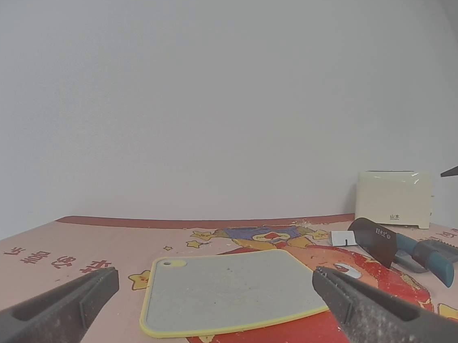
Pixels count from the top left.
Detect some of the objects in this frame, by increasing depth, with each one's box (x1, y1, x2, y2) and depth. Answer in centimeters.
1. gray cutting board: [140, 249, 327, 338], 25.7 cm
2. white card: [331, 230, 357, 247], 39.8 cm

